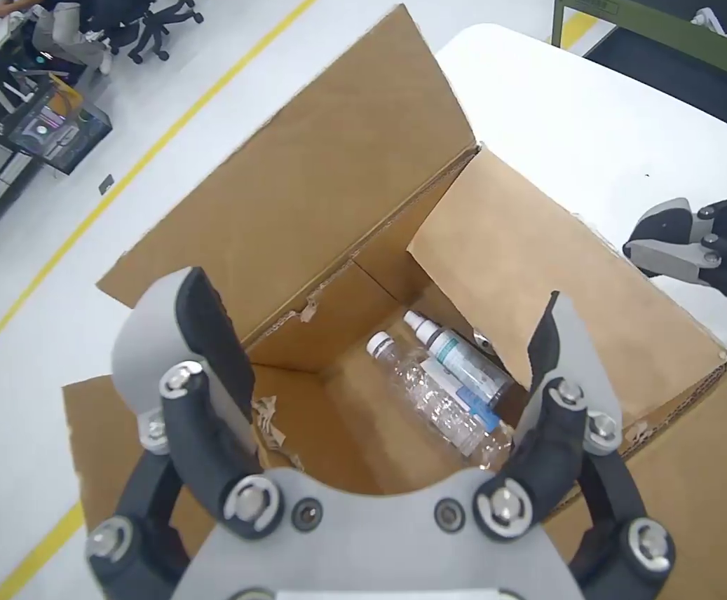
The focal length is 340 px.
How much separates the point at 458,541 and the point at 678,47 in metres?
0.970

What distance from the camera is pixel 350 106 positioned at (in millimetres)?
231

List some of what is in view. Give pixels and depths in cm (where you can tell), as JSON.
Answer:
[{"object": "slim white spray bottle", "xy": [452, 354], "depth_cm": 35.4}, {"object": "crinkled clear plastic bottle", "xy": [441, 406]}]

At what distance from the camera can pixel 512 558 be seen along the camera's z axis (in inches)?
2.27

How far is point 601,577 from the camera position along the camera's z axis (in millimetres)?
62

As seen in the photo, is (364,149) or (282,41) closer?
(364,149)

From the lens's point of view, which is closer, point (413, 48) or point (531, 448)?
point (531, 448)

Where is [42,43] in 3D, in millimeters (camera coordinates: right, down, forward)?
(-2388, -1880, 2217)

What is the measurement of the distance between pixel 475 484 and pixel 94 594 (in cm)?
185.6

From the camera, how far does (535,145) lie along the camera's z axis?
0.425 m

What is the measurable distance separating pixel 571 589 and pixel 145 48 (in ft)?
10.778

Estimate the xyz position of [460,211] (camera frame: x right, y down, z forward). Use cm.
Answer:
(8.7, -7.9, 29.0)

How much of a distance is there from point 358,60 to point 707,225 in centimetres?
27.2

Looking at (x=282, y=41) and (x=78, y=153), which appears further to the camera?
(x=78, y=153)

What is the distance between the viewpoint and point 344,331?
0.403 metres

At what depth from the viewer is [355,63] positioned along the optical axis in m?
0.216

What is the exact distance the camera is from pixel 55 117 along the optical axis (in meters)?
1.963

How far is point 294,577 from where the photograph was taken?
0.188 feet
